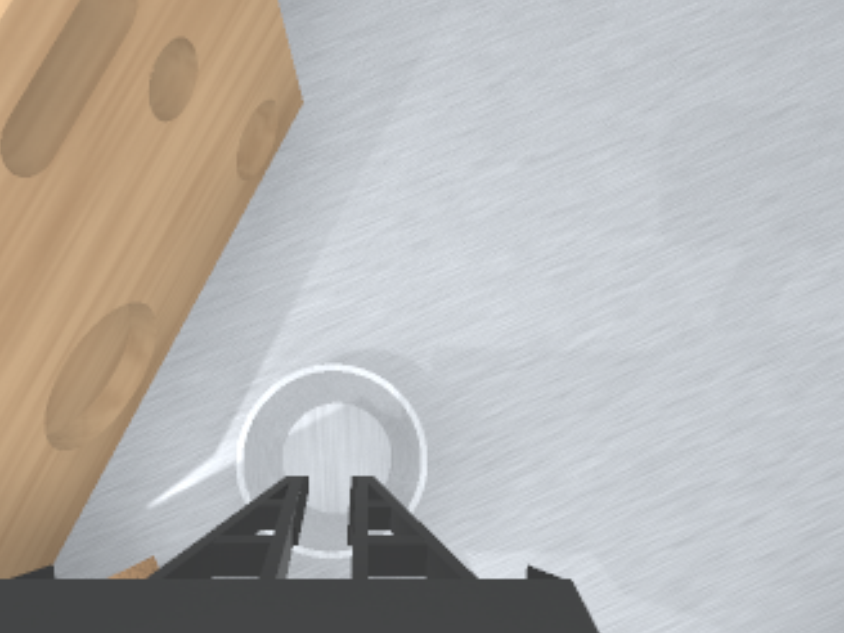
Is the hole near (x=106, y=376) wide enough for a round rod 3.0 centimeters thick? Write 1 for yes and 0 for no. 1
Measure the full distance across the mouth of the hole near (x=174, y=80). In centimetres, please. Around 1.9 centimeters
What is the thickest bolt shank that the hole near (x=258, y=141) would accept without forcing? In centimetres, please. Around 2.7 centimeters
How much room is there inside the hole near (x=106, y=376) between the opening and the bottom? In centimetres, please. Around 0.9 centimeters
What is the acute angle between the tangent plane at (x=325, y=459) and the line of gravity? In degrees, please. Around 90 degrees
